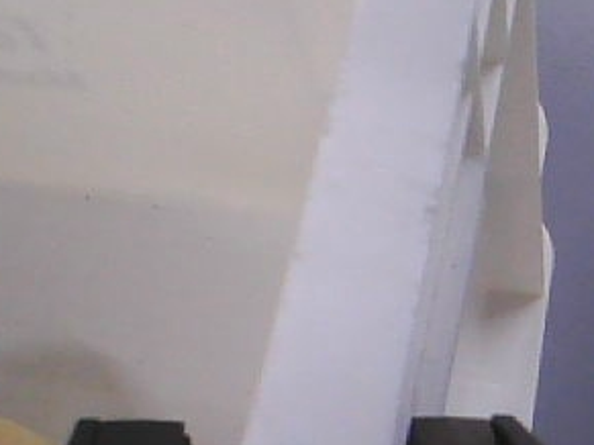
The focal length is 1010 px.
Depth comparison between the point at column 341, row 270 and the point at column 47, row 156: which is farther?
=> The point at column 47, row 156
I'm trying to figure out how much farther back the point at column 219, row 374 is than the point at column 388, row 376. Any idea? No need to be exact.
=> 243 mm
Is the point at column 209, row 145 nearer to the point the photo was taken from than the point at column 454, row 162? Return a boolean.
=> False
